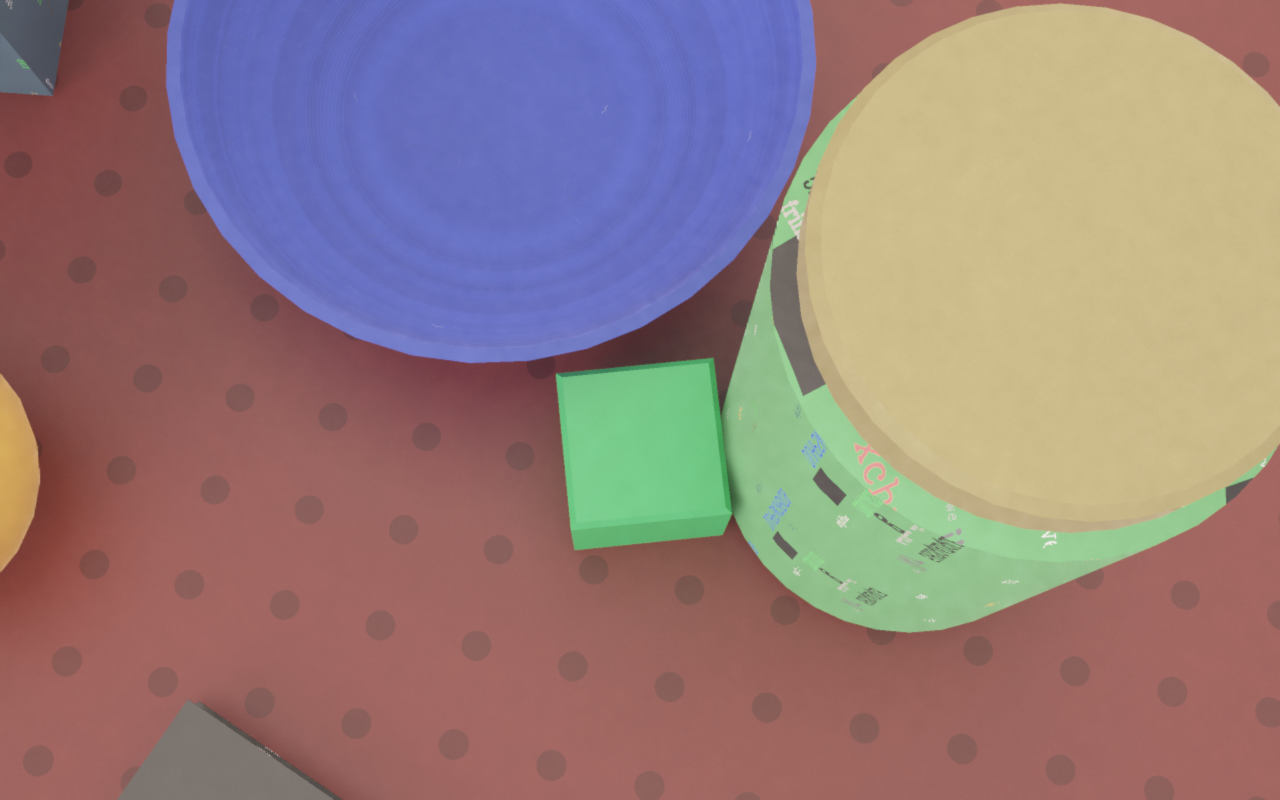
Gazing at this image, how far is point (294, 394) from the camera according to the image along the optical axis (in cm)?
38.3

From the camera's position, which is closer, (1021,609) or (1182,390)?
(1182,390)

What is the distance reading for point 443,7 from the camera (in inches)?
15.80

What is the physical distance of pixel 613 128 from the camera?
39.5 cm

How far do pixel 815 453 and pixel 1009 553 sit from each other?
34 millimetres

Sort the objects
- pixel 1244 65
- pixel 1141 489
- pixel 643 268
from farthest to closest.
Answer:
pixel 1244 65 > pixel 643 268 > pixel 1141 489

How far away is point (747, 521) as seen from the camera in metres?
0.356

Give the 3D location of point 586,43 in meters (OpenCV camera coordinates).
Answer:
(-0.013, -0.088, 0.400)

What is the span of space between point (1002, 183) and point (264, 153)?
20.1 cm

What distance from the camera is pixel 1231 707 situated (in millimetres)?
370

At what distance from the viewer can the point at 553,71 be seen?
0.398 metres

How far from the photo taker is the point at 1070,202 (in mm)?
235

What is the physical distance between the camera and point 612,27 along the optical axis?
1.314 ft

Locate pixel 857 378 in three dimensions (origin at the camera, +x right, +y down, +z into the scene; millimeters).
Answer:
(31, -3, 229)

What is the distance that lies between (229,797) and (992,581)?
0.178 metres

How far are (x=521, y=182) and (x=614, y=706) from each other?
0.126m
